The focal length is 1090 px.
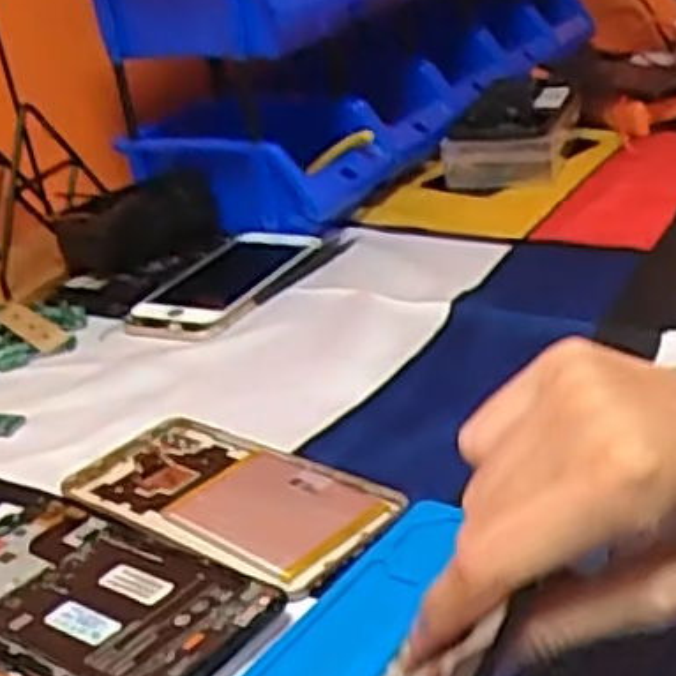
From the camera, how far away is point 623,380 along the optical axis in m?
0.27

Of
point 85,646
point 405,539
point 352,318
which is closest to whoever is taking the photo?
point 85,646

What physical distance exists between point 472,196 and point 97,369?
322 millimetres

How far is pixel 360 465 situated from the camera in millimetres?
487

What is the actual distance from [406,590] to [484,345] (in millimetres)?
202

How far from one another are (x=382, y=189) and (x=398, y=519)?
44.0 centimetres

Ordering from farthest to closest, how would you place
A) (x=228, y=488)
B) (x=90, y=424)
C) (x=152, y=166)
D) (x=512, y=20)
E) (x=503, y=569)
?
(x=512, y=20)
(x=152, y=166)
(x=90, y=424)
(x=228, y=488)
(x=503, y=569)

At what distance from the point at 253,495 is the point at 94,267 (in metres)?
0.30

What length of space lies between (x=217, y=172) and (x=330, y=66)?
126 mm

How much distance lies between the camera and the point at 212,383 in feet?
1.84

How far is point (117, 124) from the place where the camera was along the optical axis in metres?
0.83

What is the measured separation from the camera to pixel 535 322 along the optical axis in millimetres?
593

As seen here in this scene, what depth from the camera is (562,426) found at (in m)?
0.26

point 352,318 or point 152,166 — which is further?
point 152,166

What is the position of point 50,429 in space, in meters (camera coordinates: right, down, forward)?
(-0.146, 0.047, 0.563)

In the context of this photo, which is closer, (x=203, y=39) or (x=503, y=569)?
(x=503, y=569)

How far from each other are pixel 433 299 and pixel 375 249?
10.1 centimetres

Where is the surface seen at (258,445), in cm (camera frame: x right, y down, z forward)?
(-3.7, 5.1, 51.3)

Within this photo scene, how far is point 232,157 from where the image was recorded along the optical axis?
29.41 inches

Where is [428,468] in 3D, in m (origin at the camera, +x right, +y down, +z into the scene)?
(0.040, 0.058, 0.476)

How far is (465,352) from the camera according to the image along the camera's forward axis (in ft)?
1.88

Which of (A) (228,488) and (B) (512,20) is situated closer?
(A) (228,488)

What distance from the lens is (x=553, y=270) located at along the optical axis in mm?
653
